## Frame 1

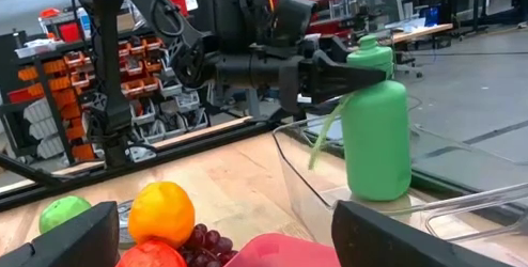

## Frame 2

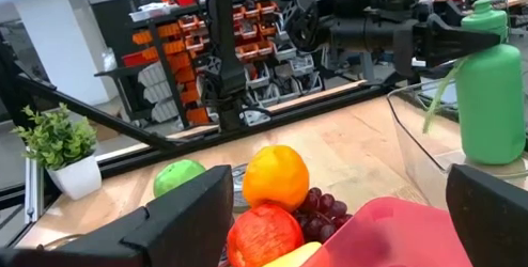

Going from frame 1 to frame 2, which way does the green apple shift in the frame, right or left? Right
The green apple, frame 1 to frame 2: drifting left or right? Right
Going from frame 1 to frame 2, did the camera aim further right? No
